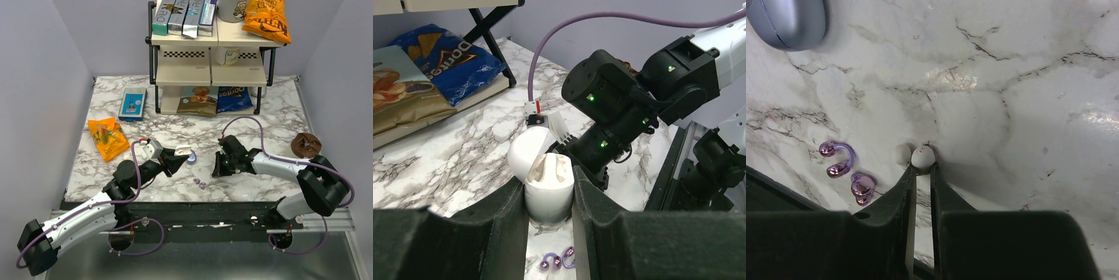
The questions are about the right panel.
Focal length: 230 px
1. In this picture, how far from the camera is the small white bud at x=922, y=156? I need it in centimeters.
14.2 cm
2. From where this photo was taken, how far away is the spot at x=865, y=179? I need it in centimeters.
18.0 cm
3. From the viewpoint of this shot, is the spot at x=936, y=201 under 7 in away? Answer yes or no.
yes
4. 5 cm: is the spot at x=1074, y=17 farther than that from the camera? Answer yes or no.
yes
